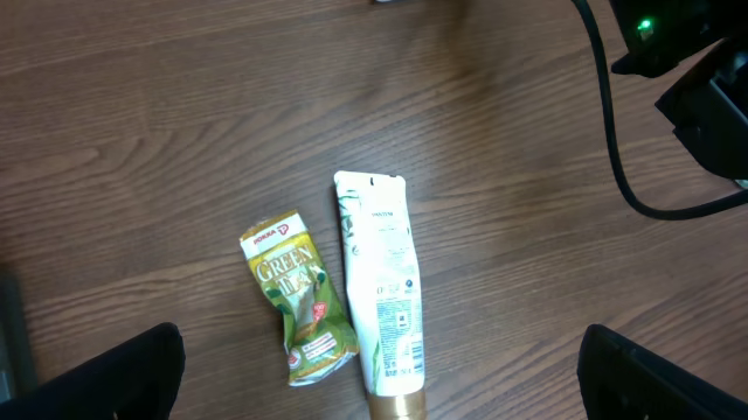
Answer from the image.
From where this photo was taken, how far away is the green packet located at [320, 343]?
28.0cm

Project the fingertip-to-white tube located at [382, 278] vector onto the approach axis: how long is it?
19.0cm

Find the left/right offset of the green packet located at [320, 343] relative to the tips of the gripper.
4.0cm left

How far sideways must you move the gripper to be aligned with the white tube located at [382, 278]?
0.6cm right

